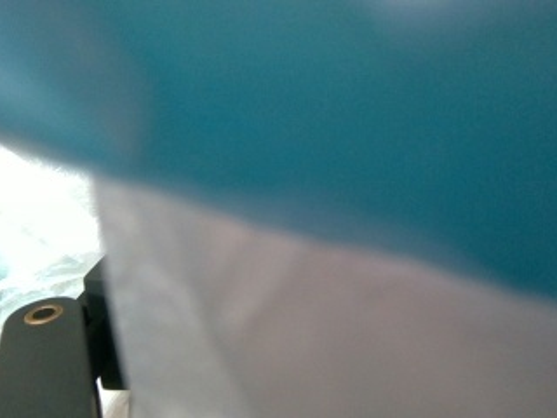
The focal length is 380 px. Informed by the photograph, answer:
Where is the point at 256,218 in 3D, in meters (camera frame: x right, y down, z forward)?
(-0.009, 0.004, 0.161)

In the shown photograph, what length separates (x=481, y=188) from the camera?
4.70 inches

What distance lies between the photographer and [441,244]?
13.0 centimetres

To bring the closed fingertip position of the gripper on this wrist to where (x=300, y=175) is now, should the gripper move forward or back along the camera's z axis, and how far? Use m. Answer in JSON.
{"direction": "forward", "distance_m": 0.040}

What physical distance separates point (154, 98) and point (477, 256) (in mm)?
141

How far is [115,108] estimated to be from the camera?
16.9cm

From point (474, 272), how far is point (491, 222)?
0.056 feet

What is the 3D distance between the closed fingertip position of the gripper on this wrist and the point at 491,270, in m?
0.061

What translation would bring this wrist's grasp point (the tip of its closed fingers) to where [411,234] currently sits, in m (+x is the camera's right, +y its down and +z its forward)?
(0.039, 0.003, 0.022)

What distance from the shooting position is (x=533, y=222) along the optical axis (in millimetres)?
114

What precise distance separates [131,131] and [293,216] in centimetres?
8.4

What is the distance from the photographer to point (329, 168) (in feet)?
0.475

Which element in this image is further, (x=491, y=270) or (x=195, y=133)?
(x=195, y=133)

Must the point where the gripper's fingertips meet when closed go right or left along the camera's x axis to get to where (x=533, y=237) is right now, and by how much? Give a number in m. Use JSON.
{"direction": "right", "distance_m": 0.068}

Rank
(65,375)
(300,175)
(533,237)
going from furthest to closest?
(300,175) → (533,237) → (65,375)

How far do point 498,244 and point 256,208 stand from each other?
0.091 metres

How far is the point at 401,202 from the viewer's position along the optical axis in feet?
0.447

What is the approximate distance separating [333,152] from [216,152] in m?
0.051

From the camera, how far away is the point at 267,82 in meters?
0.140

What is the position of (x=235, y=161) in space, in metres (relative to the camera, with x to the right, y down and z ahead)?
(-0.018, -0.020, 0.161)

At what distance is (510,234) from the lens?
117mm

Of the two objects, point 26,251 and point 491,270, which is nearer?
point 491,270

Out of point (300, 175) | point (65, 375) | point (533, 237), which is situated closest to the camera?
point (65, 375)

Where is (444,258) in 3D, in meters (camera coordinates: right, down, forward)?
(0.056, 0.017, 0.128)

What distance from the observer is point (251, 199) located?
0.537ft

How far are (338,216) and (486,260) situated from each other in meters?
0.053
